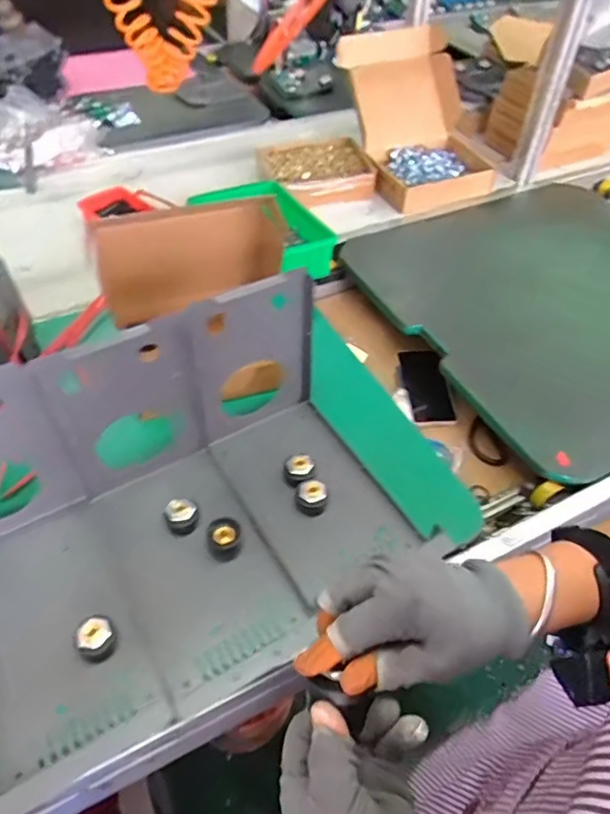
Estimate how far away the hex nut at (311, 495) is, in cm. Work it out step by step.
Edges: (312, 479), (311, 516)
Actual size ≈ 4.3 cm
Apparent size = sqrt((312 - 311)^2 + (516 - 479)^2) = 37 px
Focal length ≈ 560 px
Distance = focal length * actual size / apparent size = 560 * 4.3 / 37 = 65.1 cm
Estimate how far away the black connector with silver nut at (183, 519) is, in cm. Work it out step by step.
Edges: (181, 498), (181, 536)
Actual size ≈ 4.2 cm
Apparent size = 536 - 498 = 38 px
Distance = focal length * actual size / apparent size = 560 * 4.2 / 38 = 61.9 cm
